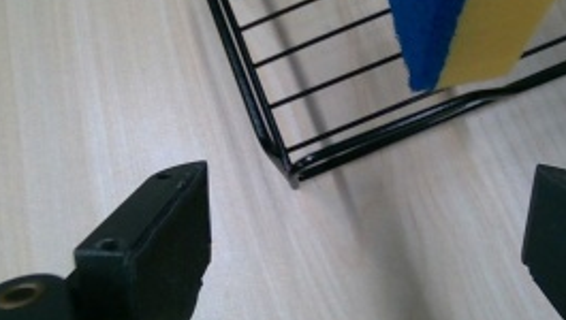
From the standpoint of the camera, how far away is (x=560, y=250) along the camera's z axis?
0.274 ft

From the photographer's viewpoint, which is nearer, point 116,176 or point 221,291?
point 221,291

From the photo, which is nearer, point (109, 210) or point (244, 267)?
point (244, 267)

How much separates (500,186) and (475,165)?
13 millimetres

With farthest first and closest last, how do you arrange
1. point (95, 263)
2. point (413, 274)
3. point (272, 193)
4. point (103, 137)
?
point (103, 137) → point (272, 193) → point (413, 274) → point (95, 263)

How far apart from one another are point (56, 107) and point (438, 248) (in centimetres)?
18.4

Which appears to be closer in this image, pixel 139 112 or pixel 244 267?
pixel 244 267

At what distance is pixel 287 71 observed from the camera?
20.7cm

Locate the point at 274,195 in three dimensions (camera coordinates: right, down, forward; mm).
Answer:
(-3, 14, 190)

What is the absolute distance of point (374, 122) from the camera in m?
0.191

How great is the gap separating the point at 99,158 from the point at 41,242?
4.2 centimetres

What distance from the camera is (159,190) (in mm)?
87

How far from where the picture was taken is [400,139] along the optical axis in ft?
0.611

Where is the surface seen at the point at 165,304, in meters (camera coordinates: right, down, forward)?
(-0.019, 0.024, 0.078)

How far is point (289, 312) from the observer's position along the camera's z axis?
17.5 cm

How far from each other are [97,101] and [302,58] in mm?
98

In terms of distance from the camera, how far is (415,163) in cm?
18.2

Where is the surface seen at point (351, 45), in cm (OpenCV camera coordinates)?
(3.1, -5.1, 20.4)

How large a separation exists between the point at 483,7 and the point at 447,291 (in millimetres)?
102

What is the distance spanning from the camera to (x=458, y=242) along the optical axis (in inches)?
6.67

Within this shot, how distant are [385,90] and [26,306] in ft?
0.521

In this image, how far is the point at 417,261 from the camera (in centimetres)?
17.0

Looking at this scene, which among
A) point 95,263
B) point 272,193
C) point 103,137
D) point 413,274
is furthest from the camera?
point 103,137
